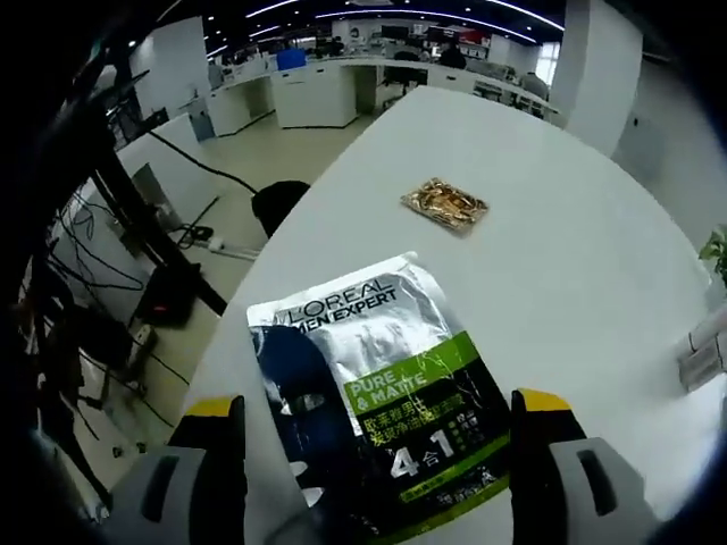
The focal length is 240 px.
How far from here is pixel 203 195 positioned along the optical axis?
1.280 metres

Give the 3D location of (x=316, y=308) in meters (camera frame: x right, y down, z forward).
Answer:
(-0.036, 0.013, 0.142)

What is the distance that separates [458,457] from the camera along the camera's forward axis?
0.095 meters

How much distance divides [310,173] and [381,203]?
1.554 meters

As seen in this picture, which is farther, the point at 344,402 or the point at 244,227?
the point at 244,227

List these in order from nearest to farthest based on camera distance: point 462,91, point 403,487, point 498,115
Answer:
1. point 403,487
2. point 498,115
3. point 462,91

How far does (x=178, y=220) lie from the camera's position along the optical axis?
3.711 ft

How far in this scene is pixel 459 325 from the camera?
139mm

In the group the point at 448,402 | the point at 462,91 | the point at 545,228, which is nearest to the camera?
the point at 448,402

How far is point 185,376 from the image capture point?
74.7 cm

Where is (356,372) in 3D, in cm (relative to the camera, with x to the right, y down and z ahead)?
(-1.0, 4.5, 12.1)

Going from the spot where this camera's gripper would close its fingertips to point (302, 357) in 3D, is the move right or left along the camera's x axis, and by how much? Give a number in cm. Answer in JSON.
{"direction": "left", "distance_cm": 3.7}

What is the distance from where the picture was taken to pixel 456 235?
18.2 centimetres

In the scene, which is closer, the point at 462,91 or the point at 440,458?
the point at 440,458

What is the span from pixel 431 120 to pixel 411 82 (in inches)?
119.26

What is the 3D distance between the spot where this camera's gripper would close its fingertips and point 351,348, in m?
0.020

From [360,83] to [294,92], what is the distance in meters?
0.716

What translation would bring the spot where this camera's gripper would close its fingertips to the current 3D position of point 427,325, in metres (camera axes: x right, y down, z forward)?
(0.033, -0.028, 0.013)

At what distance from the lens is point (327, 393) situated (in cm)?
11.4

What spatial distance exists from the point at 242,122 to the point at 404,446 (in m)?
3.530

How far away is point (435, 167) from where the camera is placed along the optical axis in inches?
9.53

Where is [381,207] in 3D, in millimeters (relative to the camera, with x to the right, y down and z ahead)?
(5, -69, 199)

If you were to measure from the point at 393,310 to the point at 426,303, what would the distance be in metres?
0.021

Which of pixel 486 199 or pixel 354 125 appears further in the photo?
pixel 354 125

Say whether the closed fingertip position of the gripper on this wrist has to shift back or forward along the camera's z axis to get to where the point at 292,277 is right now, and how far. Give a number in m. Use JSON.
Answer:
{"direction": "forward", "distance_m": 0.033}

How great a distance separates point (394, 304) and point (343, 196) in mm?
119

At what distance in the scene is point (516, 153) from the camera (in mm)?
293
